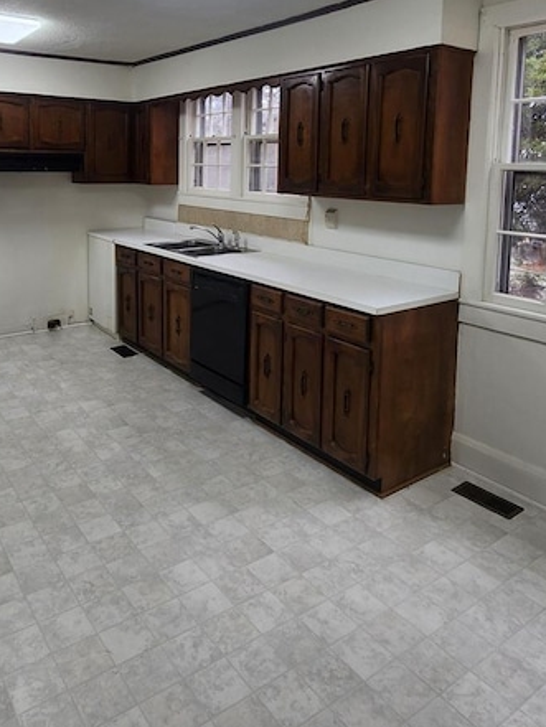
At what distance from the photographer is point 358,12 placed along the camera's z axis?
301 cm

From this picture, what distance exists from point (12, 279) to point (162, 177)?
1621 mm

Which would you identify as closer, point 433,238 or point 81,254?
point 433,238

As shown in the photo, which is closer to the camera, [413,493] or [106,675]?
[106,675]

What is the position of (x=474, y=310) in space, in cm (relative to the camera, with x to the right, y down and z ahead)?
(101, -30, 319)

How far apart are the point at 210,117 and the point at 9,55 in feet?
5.59

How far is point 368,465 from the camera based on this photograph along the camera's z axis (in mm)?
3136

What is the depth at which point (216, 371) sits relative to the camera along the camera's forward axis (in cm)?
399

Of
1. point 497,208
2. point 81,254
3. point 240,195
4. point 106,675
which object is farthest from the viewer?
point 81,254

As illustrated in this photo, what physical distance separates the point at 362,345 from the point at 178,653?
1.49 m

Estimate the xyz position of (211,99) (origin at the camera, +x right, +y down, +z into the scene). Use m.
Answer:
(-0.50, -2.18, 4.59)

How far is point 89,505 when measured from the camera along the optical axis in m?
2.91

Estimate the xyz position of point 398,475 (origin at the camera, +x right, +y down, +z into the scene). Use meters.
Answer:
(0.59, 0.50, 3.22)

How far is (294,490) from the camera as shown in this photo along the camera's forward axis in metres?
3.16

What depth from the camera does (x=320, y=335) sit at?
320 centimetres

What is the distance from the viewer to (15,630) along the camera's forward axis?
2.20 m

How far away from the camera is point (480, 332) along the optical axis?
3.21 meters

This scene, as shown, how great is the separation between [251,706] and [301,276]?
2.13 m

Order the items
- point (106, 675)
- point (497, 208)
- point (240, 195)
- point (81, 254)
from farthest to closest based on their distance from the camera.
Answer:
1. point (81, 254)
2. point (240, 195)
3. point (497, 208)
4. point (106, 675)

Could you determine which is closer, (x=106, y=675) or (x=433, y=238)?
(x=106, y=675)

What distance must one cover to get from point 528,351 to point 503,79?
1.32 meters

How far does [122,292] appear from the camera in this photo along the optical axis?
4.98 meters

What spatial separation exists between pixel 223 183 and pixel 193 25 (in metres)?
1.37
